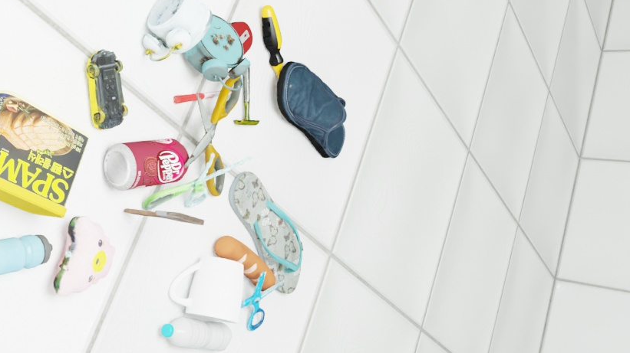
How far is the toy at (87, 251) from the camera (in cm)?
90.0
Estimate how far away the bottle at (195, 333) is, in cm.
107.0
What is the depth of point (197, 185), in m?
0.992
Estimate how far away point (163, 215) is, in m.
0.921
